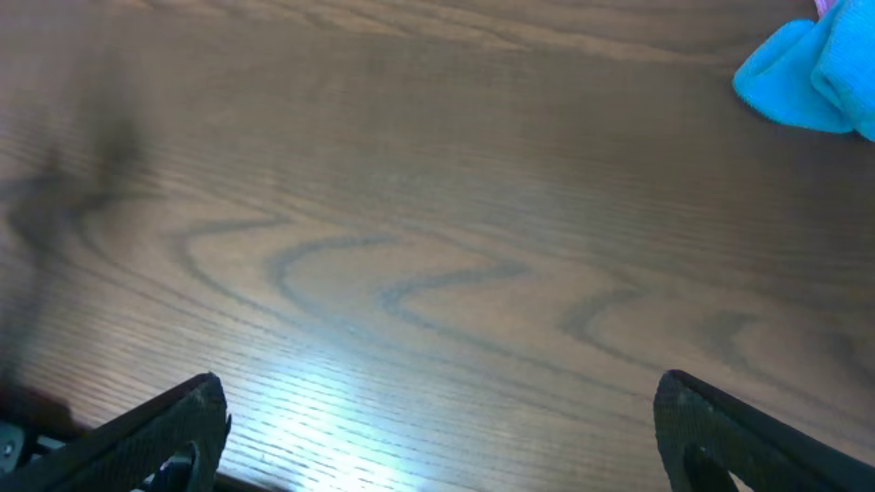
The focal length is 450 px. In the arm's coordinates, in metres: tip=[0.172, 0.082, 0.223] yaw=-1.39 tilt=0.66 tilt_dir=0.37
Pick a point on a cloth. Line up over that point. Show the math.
Cloth: at (803, 81)
Spot straight below the gripper: (480, 363)
Error right in the picture: about 0.224 m
Error up in the picture: about 0.190 m
Picture right, in the arm's axes = (cos(yaw), sin(yaw)) = (cos(-1.39), sin(-1.39)) = (0.180, -0.984)
Picture up, in the arm's axes = (-sin(yaw), cos(yaw)) = (0.984, 0.180)
Move = error right * picture right + error up * picture up = 0.224 * (0.180, -0.984) + 0.190 * (0.984, 0.180) = (0.227, -0.186) m
New position = tip + move = (0.172, 0.082) + (0.227, -0.186) = (0.399, -0.104) m
Length of the move = sqrt(0.227^2 + (-0.186)^2) = 0.293 m
Lined up already (within 0.02 m)? 0.293 >= 0.02, so no
